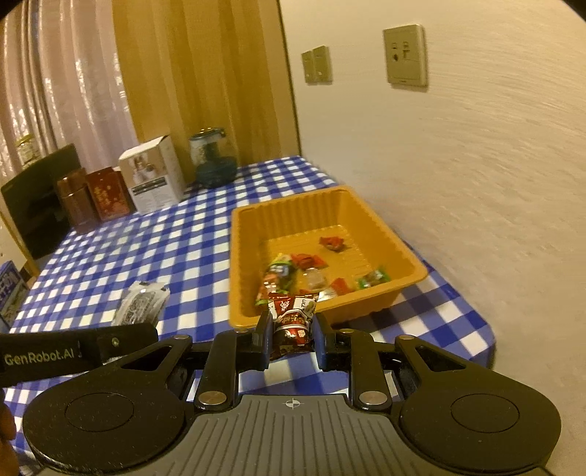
Q: Estimate the distance between the camera and point (290, 341). Measure in mm. Just the number.
A: 130
Q: State how much farther from the camera point (464, 224) is than the red packet at (291, 322). Measure in mm. Just the number.
A: 147
Q: What distance separates the orange tray at (366, 216) from the camera (mm)? Just the number.
A: 395
Q: How far away from the viewer does point (405, 148) sit (mm)? Just the number.
A: 358
Q: How far away from the viewer does point (100, 231) sit (mm)? Just the number.
A: 672
Q: Distance of point (343, 40) from the lens (mm)? Just the number.
A: 391
